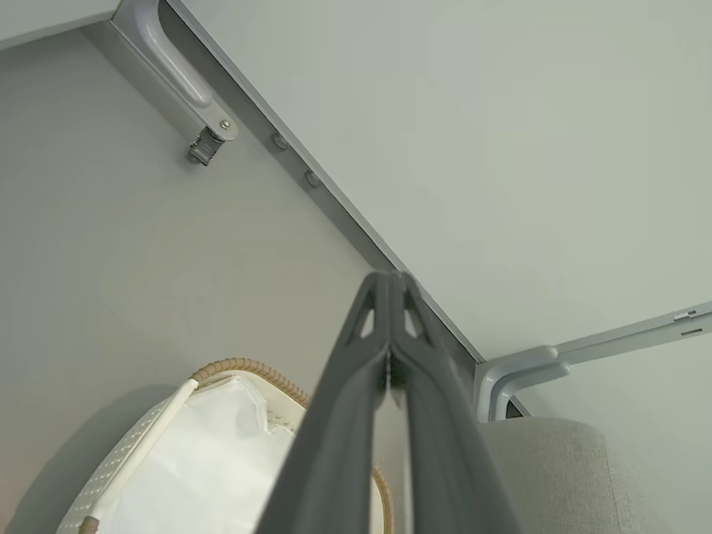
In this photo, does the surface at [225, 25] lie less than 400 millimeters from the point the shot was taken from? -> No
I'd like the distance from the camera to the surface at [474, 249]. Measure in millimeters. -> About 755 millimeters
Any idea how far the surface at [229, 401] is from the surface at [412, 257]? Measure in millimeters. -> About 478 millimeters
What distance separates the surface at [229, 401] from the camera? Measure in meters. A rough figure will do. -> About 0.42 meters
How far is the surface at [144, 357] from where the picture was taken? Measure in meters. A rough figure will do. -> About 0.48 meters
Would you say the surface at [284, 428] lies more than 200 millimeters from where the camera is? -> Yes
